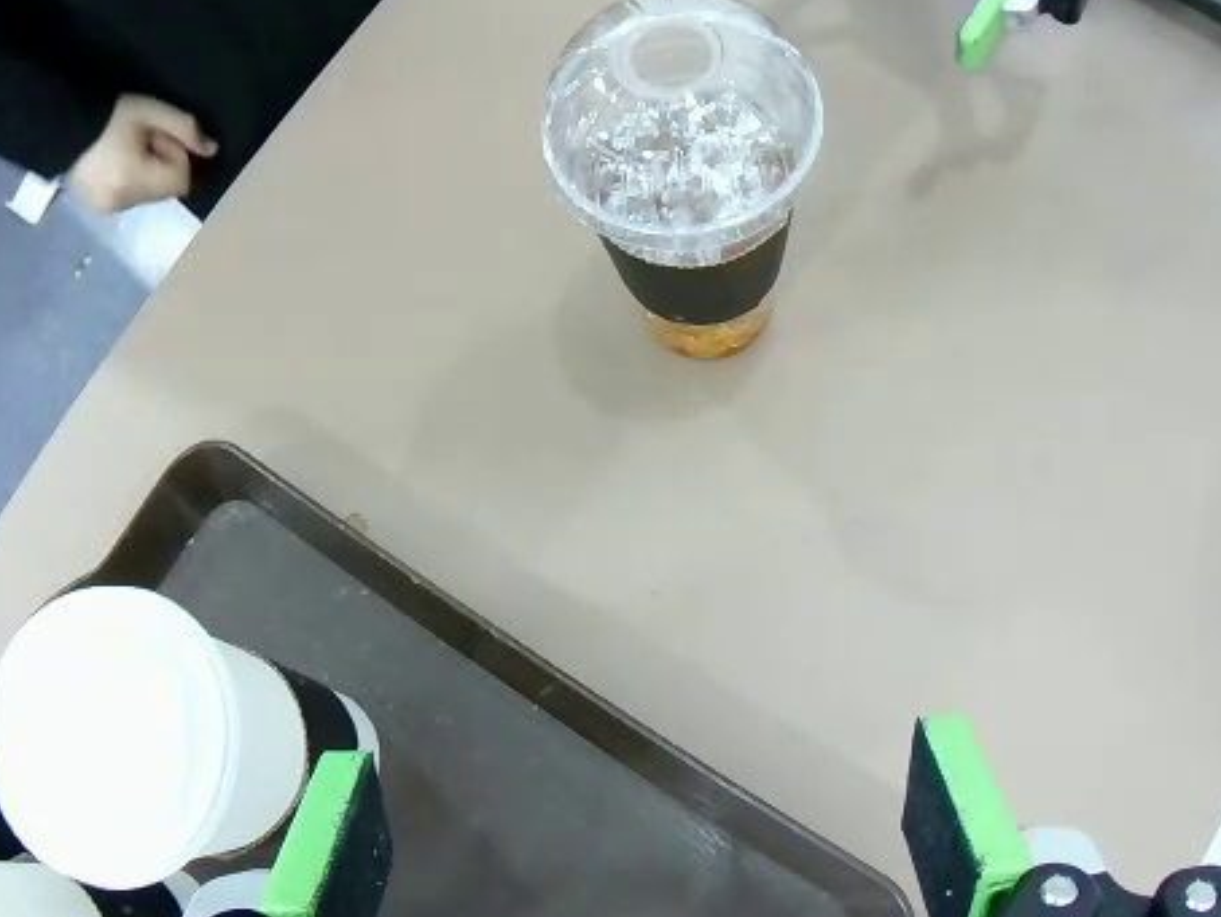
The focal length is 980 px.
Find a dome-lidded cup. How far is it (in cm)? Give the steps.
Position in the image: (687, 151)
Edges: (541, 124), (793, 202)
Apparent span = √((793 − 541)² + (202 − 124)²) = 264 px
Actual span ≈ 8.2 cm
Distance = focal length × actual span / apparent span = 980 × 8.2 / 264 = 30.4 cm
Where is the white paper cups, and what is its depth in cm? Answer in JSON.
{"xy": [138, 727], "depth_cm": 25.6}
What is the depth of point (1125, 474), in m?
0.365
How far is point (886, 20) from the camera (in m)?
0.454
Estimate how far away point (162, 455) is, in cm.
48.3
